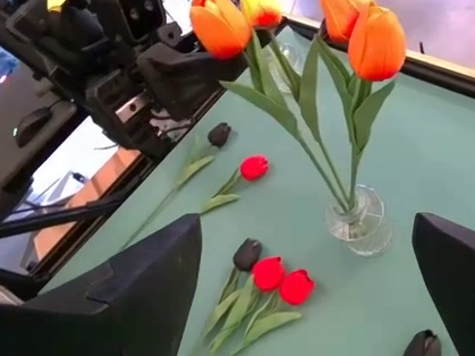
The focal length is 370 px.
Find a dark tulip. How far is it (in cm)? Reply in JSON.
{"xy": [423, 353], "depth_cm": 35.8}
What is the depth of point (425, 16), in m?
1.82
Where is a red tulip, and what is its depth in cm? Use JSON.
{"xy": [269, 271], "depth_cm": 48.7}
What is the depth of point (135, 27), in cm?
31.3
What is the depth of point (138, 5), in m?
0.31
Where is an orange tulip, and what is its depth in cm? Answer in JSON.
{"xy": [221, 28], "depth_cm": 26.2}
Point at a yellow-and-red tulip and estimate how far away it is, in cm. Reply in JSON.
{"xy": [378, 44], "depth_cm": 21.1}
